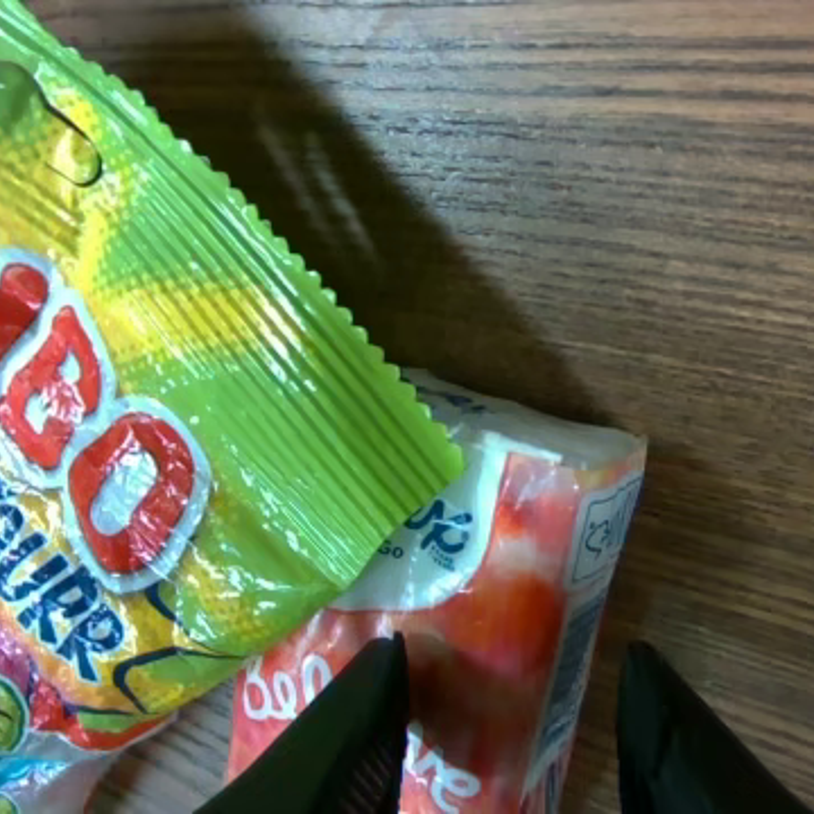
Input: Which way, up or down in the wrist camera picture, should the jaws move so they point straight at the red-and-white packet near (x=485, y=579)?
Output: up
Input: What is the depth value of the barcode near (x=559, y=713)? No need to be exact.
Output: about 9 cm
